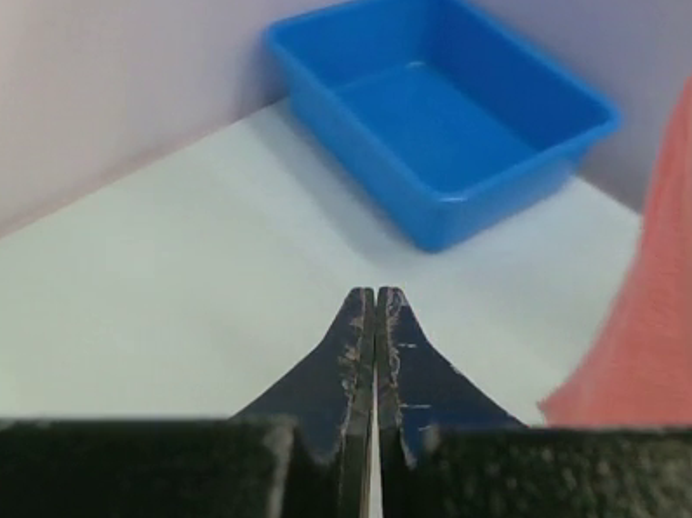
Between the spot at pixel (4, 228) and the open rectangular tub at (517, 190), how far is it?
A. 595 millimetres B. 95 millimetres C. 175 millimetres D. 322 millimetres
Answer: A
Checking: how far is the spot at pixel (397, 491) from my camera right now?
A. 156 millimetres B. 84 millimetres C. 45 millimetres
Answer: C
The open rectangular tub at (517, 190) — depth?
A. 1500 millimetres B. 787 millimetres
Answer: B
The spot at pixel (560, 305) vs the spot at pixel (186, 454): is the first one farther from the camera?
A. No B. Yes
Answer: B
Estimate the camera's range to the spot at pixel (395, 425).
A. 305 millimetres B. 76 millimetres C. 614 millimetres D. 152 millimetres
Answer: B
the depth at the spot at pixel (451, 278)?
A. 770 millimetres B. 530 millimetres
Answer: A
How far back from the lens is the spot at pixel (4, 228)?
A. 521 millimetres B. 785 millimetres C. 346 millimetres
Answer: B
